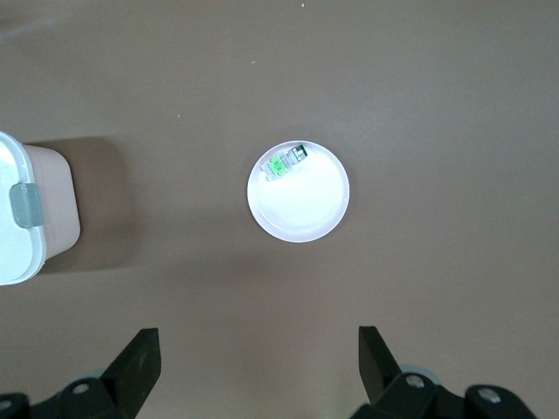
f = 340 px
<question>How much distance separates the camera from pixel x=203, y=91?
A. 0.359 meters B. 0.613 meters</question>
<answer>B. 0.613 meters</answer>
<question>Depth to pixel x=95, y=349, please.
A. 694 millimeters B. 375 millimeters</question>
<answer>A. 694 millimeters</answer>
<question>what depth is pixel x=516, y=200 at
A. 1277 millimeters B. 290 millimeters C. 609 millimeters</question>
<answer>C. 609 millimeters</answer>
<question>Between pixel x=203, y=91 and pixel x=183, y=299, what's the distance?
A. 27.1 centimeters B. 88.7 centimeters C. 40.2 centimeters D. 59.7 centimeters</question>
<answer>C. 40.2 centimeters</answer>
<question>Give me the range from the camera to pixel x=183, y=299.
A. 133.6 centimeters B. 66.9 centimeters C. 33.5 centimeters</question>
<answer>B. 66.9 centimeters</answer>
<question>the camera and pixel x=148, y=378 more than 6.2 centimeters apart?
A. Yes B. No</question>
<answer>A. Yes</answer>
